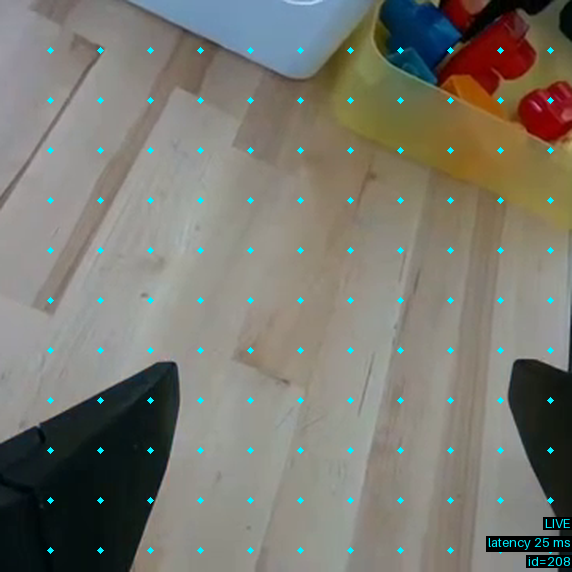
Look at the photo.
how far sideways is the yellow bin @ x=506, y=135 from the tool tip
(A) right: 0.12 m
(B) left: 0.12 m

(A)

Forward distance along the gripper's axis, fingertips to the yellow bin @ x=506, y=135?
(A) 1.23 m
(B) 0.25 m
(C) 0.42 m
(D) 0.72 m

(B)

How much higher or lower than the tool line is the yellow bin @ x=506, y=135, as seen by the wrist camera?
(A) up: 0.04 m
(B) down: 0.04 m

(A)

